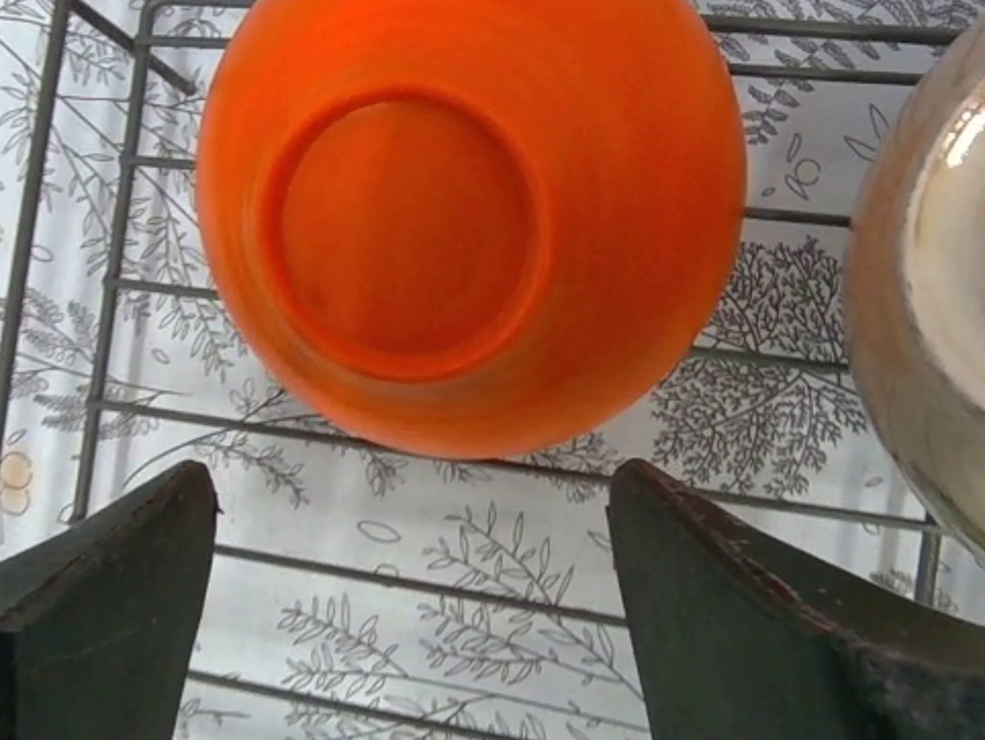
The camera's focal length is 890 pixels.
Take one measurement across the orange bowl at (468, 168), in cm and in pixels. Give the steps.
True size ≈ 9.7 cm
Opposite edges: (199, 177), (744, 177)
Size in pixels = 744 - 199 = 545 px
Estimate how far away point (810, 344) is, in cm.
20.6
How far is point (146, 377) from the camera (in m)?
0.240
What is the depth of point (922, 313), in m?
0.116
